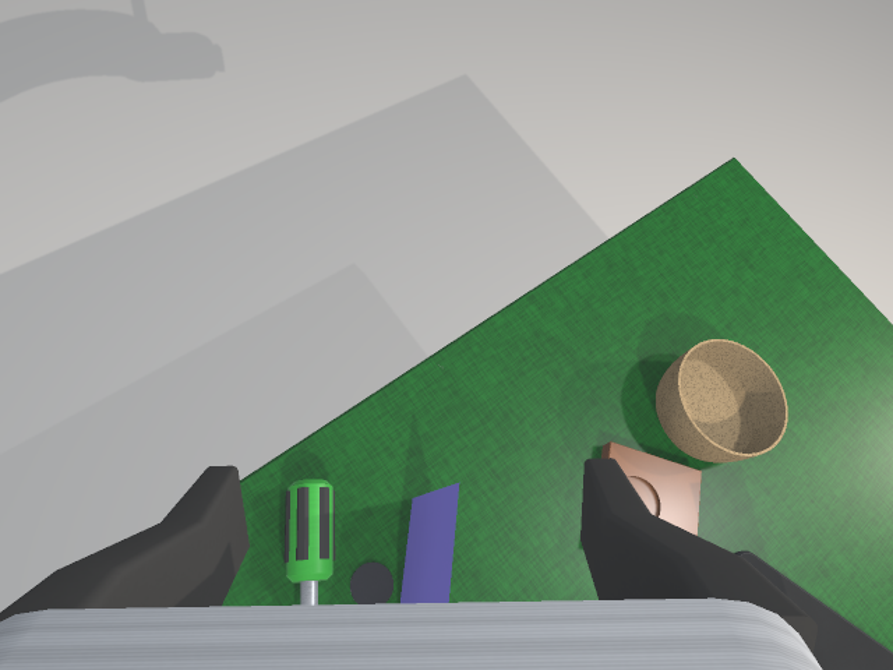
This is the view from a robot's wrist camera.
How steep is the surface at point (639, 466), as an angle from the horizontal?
0°
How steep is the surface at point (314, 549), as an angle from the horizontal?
7°
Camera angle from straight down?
27°
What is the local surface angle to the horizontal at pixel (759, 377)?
87°
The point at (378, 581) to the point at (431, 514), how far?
50 mm
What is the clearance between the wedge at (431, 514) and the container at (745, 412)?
169 mm
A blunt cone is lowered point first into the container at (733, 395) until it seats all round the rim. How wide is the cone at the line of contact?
79 mm
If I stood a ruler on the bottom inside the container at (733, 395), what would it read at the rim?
29 mm
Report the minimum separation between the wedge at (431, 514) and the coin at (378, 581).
5 mm
